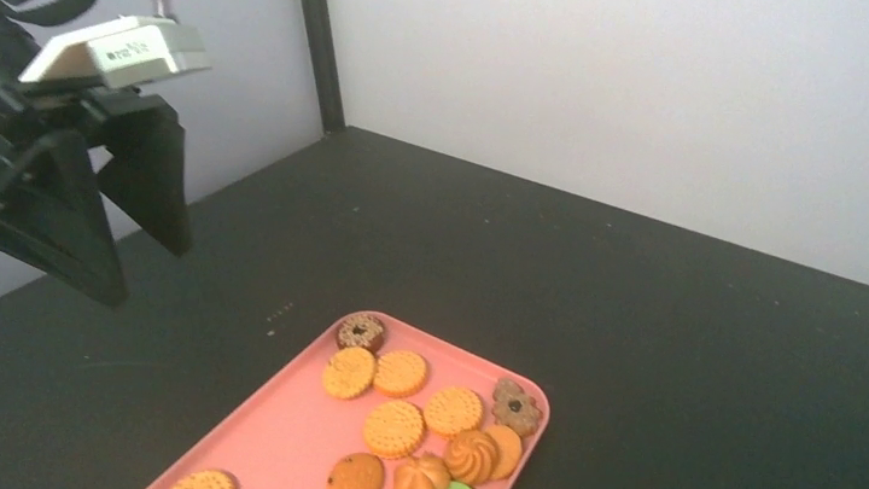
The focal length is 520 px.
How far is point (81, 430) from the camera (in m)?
0.42
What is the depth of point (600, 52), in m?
0.62
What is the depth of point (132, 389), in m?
0.45
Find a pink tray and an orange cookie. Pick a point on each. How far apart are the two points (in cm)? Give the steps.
Pink tray: at (278, 442), depth ≈ 40.7 cm
Orange cookie: at (453, 412), depth ≈ 42.0 cm
Offset in the image plane ≈ 13.8 cm
Depth offset = 42.0 - 40.7 = 1.3 cm
Total distance = √(offset in the image plane² + depth offset²) = √(13.8² + 1.3²) = 13.9 cm
